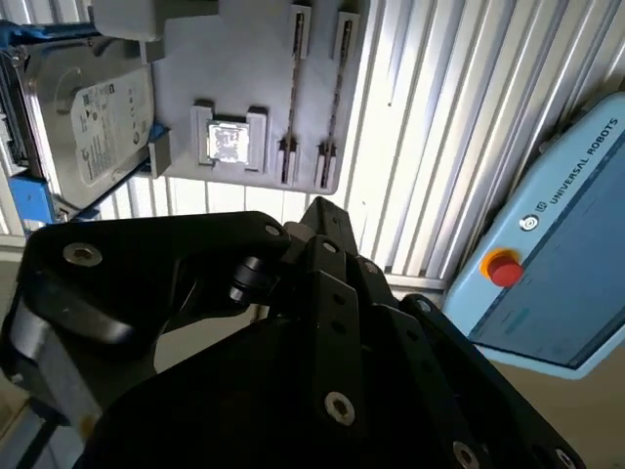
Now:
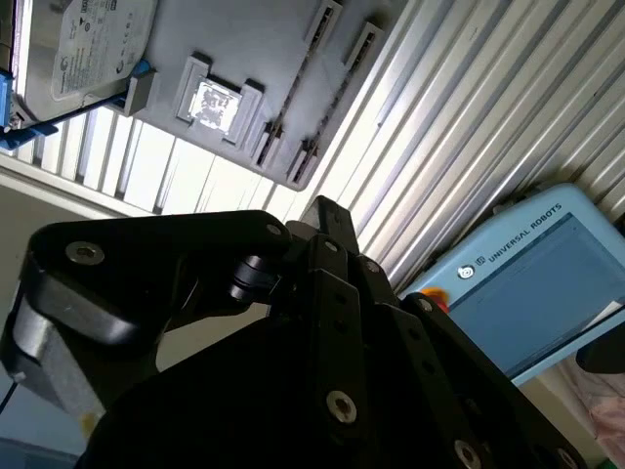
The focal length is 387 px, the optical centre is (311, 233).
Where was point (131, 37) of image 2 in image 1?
[137, 109]
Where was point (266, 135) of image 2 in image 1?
[281, 152]
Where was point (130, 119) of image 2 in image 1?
[162, 180]
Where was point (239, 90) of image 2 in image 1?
[245, 120]
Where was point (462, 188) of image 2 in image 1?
[497, 137]
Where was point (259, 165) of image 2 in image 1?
[284, 182]
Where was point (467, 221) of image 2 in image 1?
[515, 168]
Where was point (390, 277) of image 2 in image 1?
[452, 250]
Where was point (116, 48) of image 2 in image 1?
[127, 123]
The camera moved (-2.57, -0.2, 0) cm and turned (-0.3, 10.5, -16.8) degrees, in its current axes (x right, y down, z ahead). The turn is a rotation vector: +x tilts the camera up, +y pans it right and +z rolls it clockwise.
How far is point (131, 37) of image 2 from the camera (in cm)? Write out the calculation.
Match in image 1: (137, 109)
Lens distortion: small
Without the rotation = (137, 109) rotated by (0.3, -10.5, 16.8) degrees = (94, 34)
Parallax in x = 94 - 131 = -37 px
Pixels from centre = 94 - 311 = -217 px
Depth = (focal length * move right - pixels from centre * move ahead) / parallax = (387 * (-2.57) - (-217) * 0) / (-37) = (-994.59 - 0) / (-37) = -994.59 / (-37) = 26.9 cm
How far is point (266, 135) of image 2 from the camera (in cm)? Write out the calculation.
Match in image 1: (281, 152)
Lens distortion: small
Without the rotation = (281, 152) rotated by (0.3, -10.5, 16.8) degrees = (235, 132)
Parallax in x = 235 - 266 = -31 px
Pixels from centre = 235 - 311 = -76 px
Depth = (focal length * move right - pixels from centre * move ahead) / parallax = (387 * (-2.57) - (-76) * 0) / (-31) = (-994.59 - 0) / (-31) = -994.59 / (-31) = 32.1 cm
